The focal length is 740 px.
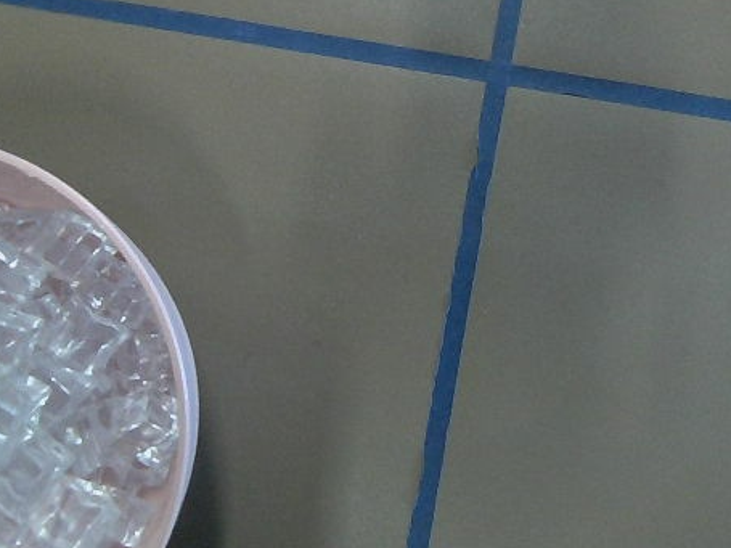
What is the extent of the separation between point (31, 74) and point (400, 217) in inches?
7.48

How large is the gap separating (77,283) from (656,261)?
254mm

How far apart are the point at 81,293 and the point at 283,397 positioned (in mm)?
103

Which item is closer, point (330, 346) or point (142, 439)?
point (142, 439)

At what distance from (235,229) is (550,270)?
150mm

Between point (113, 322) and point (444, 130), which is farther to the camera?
point (444, 130)

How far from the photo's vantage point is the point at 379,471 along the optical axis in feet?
1.145

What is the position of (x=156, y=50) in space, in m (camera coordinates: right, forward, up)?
(-0.099, 0.359, 0.107)

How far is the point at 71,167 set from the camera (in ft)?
1.184

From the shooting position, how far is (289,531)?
35.2 cm

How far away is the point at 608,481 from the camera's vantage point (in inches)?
13.45

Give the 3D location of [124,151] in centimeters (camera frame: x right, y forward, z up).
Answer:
(-11.4, 35.9, 5.8)

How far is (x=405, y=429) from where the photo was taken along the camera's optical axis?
1.143 feet

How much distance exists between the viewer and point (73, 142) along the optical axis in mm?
361

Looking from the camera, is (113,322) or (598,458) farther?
(598,458)

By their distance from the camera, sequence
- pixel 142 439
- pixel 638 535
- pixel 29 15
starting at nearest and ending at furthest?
pixel 142 439
pixel 638 535
pixel 29 15

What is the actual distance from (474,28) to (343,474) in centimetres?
21.9

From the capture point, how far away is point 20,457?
0.302 m

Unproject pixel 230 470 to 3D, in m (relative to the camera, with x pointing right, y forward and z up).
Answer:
(-0.063, 0.354, -0.092)

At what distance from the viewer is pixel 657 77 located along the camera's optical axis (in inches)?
13.45

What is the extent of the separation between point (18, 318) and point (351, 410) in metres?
0.147

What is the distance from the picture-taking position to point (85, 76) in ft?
1.184

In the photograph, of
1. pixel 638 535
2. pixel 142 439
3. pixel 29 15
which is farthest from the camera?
pixel 29 15
